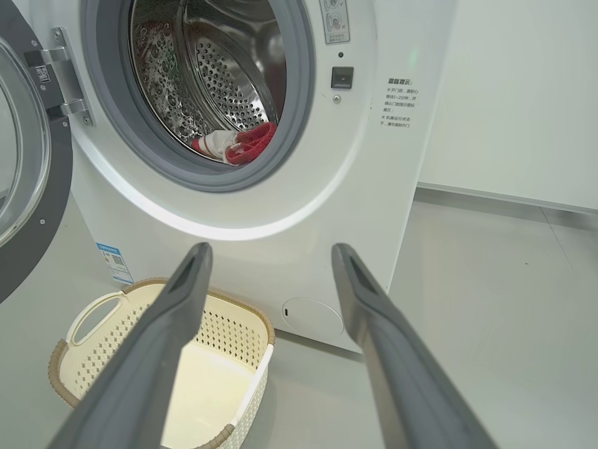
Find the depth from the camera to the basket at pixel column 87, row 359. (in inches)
Somewhere near 15.2 inches.

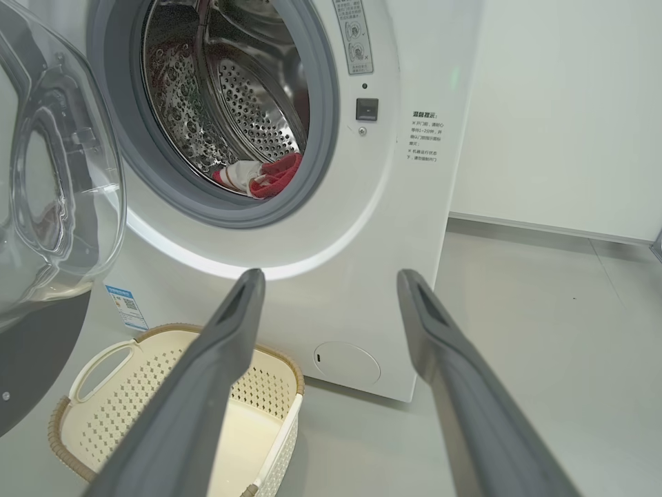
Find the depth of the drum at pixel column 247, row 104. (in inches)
Somewhere near 29.4 inches.

